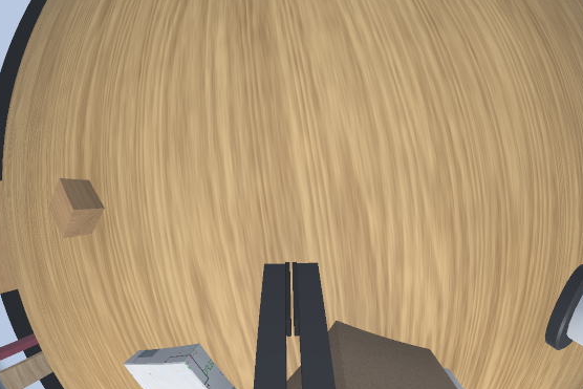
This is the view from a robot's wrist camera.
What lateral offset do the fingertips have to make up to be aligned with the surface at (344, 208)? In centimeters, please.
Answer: I'd say 2.7 centimeters to the right.
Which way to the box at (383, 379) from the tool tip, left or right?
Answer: My answer: right.
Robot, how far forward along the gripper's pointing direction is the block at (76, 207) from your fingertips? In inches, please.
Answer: Roughly 0.8 inches ahead of the tips.
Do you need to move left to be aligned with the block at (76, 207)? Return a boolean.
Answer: true
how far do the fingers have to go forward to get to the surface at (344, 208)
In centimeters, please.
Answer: Approximately 2.9 centimeters.
